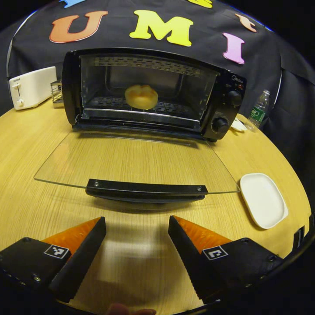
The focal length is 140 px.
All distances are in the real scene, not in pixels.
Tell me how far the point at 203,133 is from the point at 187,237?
23.2 cm

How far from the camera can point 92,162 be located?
200 mm

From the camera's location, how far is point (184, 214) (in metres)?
0.165

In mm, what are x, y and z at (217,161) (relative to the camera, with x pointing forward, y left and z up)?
(258, -118, -9)

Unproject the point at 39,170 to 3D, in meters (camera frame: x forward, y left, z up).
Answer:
(0.161, 0.184, -0.022)

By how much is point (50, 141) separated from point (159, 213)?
0.818ft

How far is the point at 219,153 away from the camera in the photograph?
0.939ft

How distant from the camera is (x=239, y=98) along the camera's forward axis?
0.204 m

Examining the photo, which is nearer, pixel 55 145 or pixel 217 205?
pixel 217 205

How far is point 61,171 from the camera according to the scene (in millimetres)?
172

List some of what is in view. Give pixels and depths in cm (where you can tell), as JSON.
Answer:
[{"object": "round golden bun", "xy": [141, 96], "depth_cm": 23.7}, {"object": "white toaster", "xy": [32, 87]}, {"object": "white plate", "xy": [263, 199]}, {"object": "water bottle", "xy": [259, 111]}, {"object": "black electric oven", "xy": [228, 109], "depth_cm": 23.2}]

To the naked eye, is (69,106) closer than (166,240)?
No

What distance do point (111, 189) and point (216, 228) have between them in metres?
0.146

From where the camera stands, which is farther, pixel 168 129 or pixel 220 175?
pixel 168 129

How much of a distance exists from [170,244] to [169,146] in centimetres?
19.1

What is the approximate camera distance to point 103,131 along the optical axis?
10.12 inches

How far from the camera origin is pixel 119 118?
24.9 centimetres

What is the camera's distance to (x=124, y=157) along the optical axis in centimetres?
22.2
